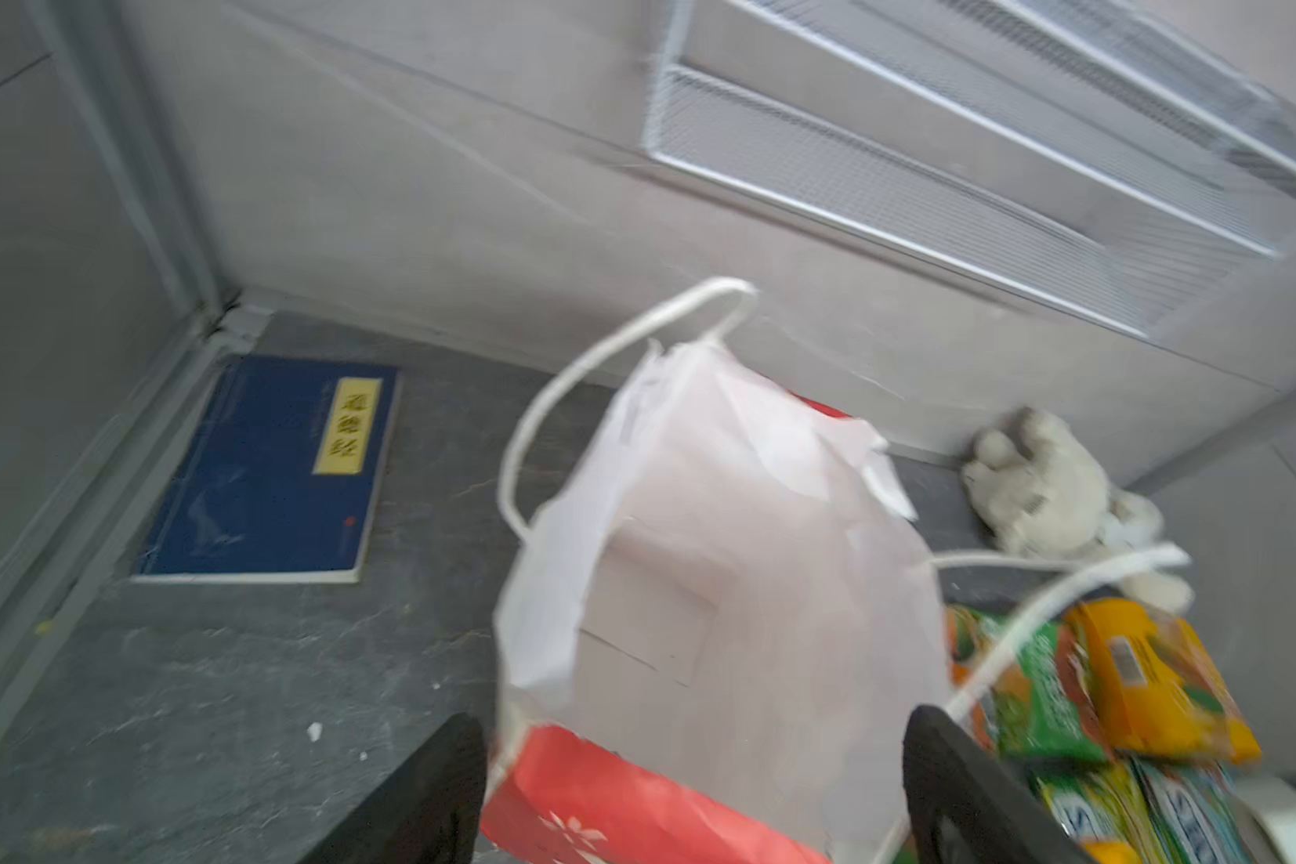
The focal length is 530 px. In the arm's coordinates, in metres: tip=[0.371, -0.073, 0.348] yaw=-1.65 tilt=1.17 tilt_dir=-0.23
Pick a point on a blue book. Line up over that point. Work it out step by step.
Blue book: pixel (266, 514)
Going straight down, the gripper lands at: (595, 813)
Gap right in the picture: about -0.220 m
Gap up in the picture: about 0.188 m
Picture right, in the arm's axes = (cos(yaw), sin(yaw)) = (cos(-1.65), sin(-1.65)) = (-0.079, -0.997)
Picture up, in the arm's axes = (-sin(yaw), cos(yaw)) = (0.997, -0.079)
Move = gap right * picture right + gap up * picture up = -0.220 * (-0.079, -0.997) + 0.188 * (0.997, -0.079) = (0.205, 0.204) m
New position = tip + move = (0.371, -0.073) + (0.205, 0.204) = (0.576, 0.131) m
Length of the move = sqrt(0.205^2 + 0.204^2) = 0.289 m
Lined up before moving (within 0.02 m)? 0.289 >= 0.02, so no
